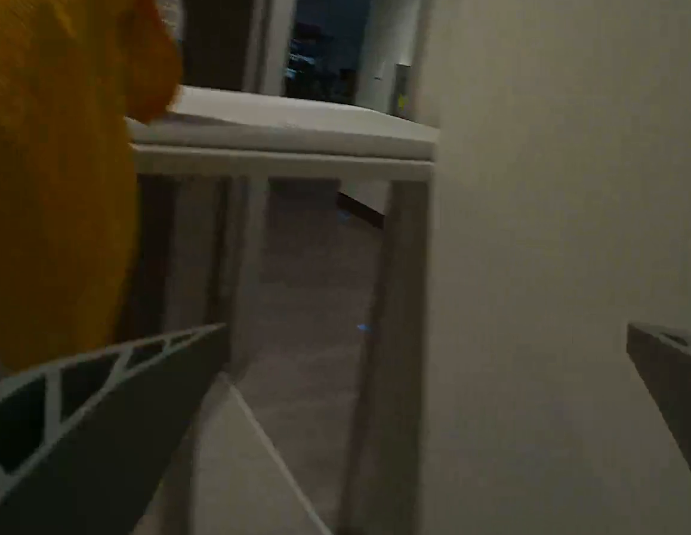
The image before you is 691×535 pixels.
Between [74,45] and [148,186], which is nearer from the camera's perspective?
[74,45]

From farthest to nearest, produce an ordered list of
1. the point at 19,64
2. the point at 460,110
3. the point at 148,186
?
the point at 148,186
the point at 460,110
the point at 19,64

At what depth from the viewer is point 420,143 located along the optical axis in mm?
536

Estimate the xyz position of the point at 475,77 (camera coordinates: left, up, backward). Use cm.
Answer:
(-10.8, 16.1, -47.4)

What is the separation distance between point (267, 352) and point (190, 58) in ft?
3.814

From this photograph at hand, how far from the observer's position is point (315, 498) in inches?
63.22

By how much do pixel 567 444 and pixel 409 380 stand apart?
0.199 meters

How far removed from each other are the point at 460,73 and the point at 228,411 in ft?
5.426

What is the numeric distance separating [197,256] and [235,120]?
0.937 ft

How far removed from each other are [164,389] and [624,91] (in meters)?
0.349

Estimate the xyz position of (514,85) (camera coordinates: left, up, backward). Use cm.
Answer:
(-13.1, 14.1, -43.2)

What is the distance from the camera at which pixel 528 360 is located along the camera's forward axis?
0.438 m

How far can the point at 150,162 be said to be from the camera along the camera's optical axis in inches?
15.83

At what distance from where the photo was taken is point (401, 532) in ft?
1.977

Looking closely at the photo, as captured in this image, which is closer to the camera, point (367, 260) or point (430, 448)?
point (430, 448)

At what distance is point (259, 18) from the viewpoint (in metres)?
1.700

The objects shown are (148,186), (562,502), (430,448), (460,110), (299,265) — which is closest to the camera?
(562,502)

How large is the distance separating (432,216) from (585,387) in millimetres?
213

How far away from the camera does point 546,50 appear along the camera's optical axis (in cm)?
40.0

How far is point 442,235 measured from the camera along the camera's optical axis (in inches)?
20.64

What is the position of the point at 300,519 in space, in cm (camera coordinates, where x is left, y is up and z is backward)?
(11.9, -63.5, -151.8)

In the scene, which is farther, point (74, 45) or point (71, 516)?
point (74, 45)

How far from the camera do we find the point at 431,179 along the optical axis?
53.7 cm
